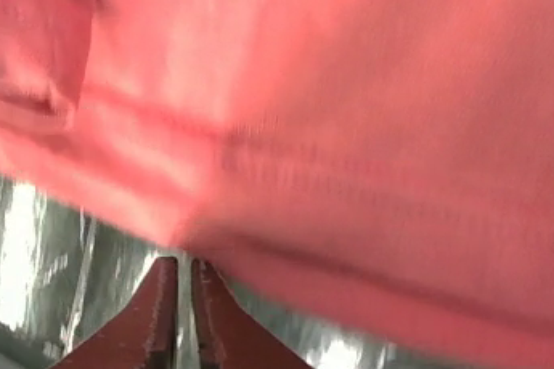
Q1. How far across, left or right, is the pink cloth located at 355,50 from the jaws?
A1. I'd say 0.032 m to the right.

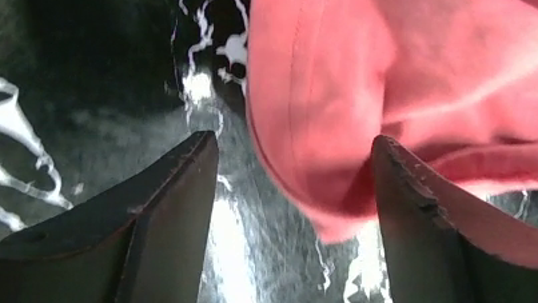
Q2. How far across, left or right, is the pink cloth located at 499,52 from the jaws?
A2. I'd say 0.064 m to the right.

